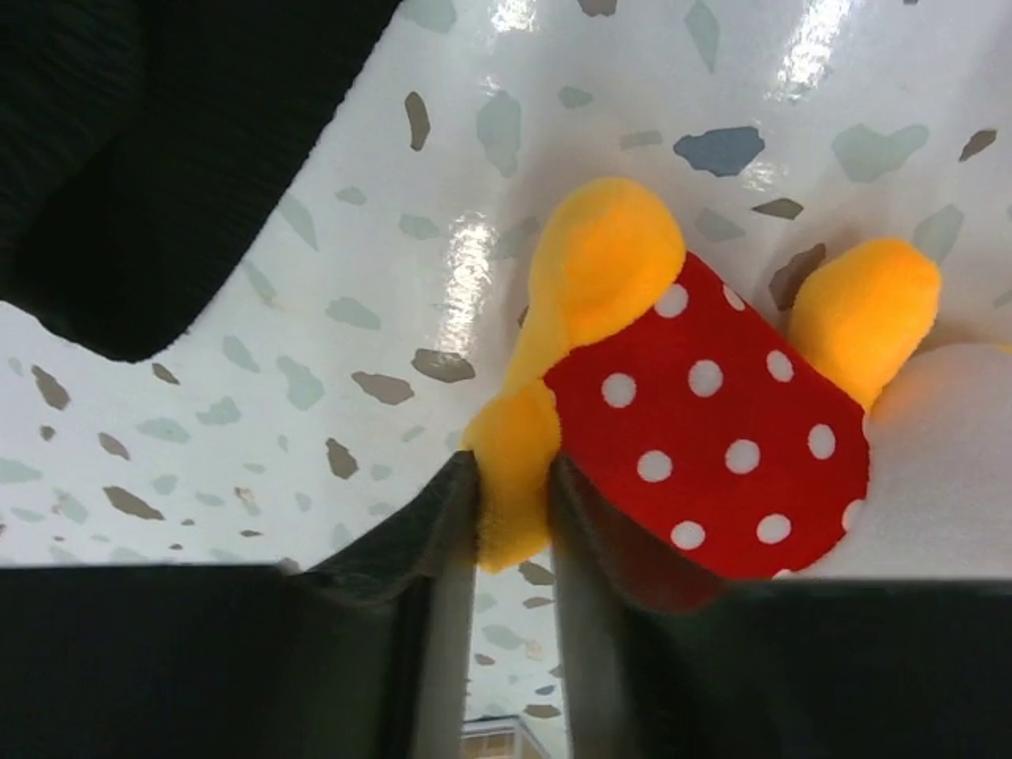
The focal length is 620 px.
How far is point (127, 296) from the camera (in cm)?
17.8
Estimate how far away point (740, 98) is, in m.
0.151
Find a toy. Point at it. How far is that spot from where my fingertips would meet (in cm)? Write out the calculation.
Where the fingertips would meet: at (512, 464), depth ≈ 14.9 cm
Toy: at (718, 427), depth ≈ 14.3 cm
Forward = object depth - fingertip depth = 14.3 - 14.9 = -0.6 cm
Right of the fingertips ≈ 4.7 cm
Down from the fingertips ≈ -0.9 cm
Total distance = √(forward² + right² + down²) = √((-0.6)² + 4.7² + (-0.9)²) = 4.8 cm
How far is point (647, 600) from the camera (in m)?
0.065
